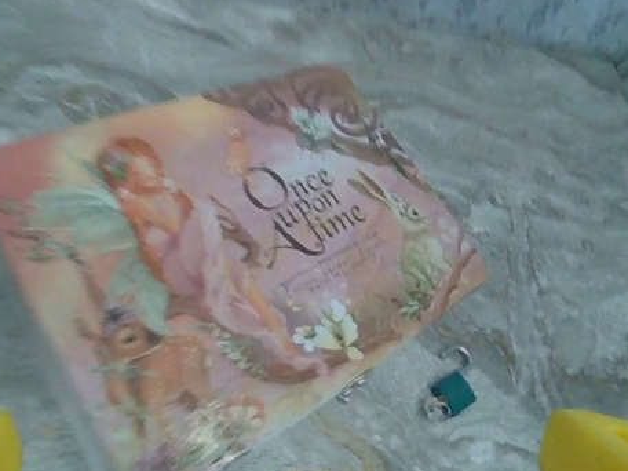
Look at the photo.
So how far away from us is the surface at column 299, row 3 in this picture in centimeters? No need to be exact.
About 53 cm from the camera.
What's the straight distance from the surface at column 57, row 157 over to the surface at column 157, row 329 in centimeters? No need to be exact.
Close to 10 cm.
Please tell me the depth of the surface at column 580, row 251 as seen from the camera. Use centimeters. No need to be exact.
The depth is 53 cm.
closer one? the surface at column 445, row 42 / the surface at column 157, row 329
The surface at column 157, row 329, by the look of it.
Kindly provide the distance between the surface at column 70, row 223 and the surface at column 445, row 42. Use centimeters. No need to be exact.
About 50 cm.
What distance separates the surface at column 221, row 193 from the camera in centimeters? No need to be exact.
I'd say 28 cm.
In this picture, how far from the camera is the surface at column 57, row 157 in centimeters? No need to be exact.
Around 25 cm.
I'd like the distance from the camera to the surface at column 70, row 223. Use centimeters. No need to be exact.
Close to 24 cm.
